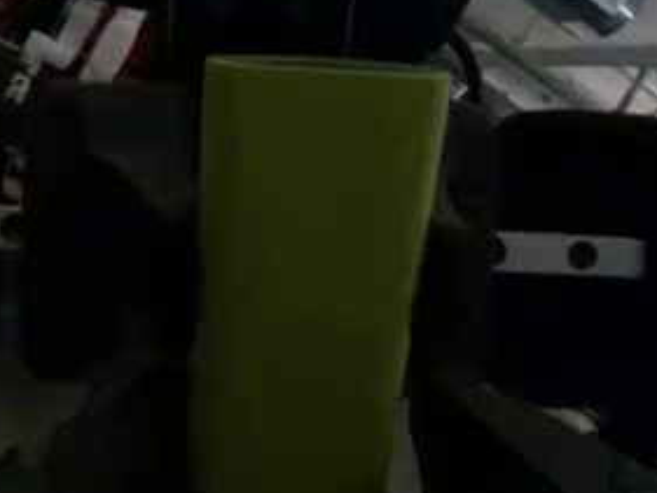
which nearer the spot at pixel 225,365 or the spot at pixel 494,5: the spot at pixel 225,365
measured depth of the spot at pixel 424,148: 0.077 m
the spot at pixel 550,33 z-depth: 4.612 m
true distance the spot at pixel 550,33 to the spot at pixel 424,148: 4.863 m
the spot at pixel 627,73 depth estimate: 4.611 m
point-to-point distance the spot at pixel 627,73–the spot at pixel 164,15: 4.851 m
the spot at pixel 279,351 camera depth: 0.081 m
